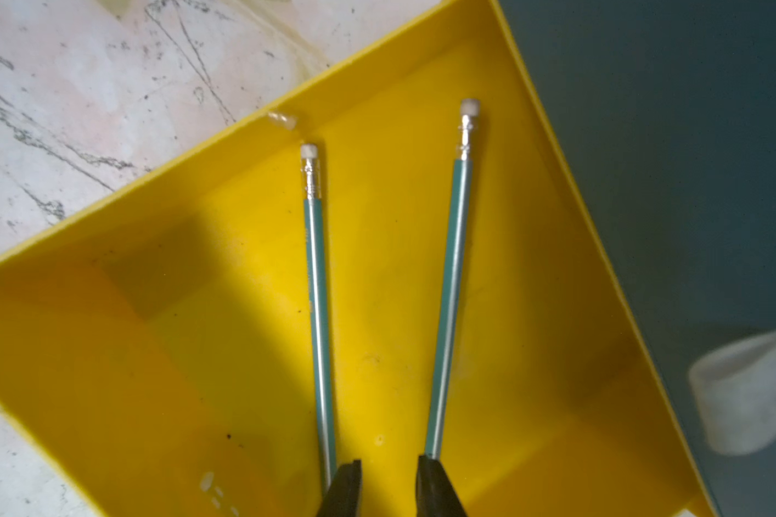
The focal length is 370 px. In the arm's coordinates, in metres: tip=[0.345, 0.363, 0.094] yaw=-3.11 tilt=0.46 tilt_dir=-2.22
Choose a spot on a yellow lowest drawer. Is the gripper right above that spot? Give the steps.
Yellow lowest drawer: pixel (128, 332)
Where the gripper would land: (338, 377)
Offset right in the picture: about -0.077 m
Offset up in the picture: about 0.025 m
Picture right, in the arm's axes = (cos(yaw), sin(yaw)) = (cos(-3.11), sin(-3.11)) = (-1.000, -0.032)
Picture up, in the arm's axes = (-sin(yaw), cos(yaw)) = (0.032, -1.000)
Move = offset right * picture right + offset up * picture up = -0.077 * (-1.000, -0.032) + 0.025 * (0.032, -1.000) = (0.078, -0.023) m
Goal = tip + move = (0.345, 0.363) + (0.078, -0.023) = (0.423, 0.340) m
Distance to move = sqrt(0.078^2 + (-0.023)^2) = 0.081 m
Lined up (within 0.02 m)? 0.081 >= 0.02, so no
